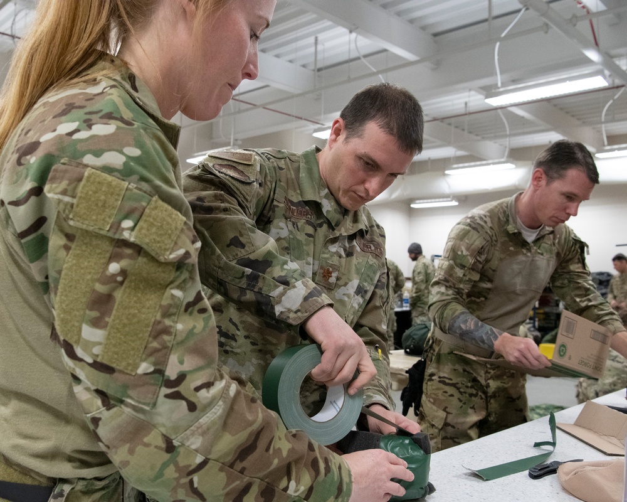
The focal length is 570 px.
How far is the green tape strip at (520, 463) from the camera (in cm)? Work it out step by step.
Edge pixels: (470, 472), (555, 418)
Real size ~ 27.9 cm
Size in pixels = sqrt((555 - 470)**2 + (472 - 418)**2) = 101 px
Depth = focal length * real size / size in pixels = 570 * 27.9 / 101 = 157.5 cm
